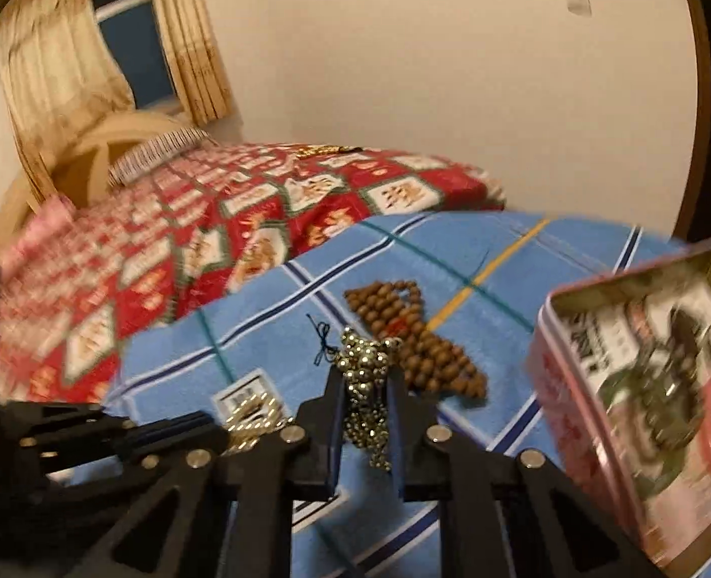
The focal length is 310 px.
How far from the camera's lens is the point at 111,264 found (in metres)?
0.38

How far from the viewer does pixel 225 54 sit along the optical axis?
149.4 cm

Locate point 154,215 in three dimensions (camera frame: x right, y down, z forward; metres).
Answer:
(-0.441, -0.163, 0.561)

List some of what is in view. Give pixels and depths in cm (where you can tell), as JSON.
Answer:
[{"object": "brown wooden bead string", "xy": [413, 336]}, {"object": "gold bead chain", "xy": [365, 396]}, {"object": "open pink tin", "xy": [564, 356], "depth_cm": 10.0}]

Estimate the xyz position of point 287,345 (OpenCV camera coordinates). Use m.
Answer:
(-0.042, 0.034, 0.185)

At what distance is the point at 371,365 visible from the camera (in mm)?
110

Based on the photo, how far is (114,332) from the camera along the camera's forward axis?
0.24m

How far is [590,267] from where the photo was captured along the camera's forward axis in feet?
0.57

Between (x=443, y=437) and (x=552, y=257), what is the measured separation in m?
0.18

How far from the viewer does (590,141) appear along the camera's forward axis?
0.76 meters

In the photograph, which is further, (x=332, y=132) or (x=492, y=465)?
(x=332, y=132)

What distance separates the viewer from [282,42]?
1.50 meters

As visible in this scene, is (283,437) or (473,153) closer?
(283,437)

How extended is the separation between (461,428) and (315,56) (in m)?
1.94

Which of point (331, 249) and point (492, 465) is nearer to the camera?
point (492, 465)

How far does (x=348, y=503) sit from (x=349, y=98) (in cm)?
177.8

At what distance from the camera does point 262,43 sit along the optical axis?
5.018ft

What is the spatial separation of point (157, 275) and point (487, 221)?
339mm
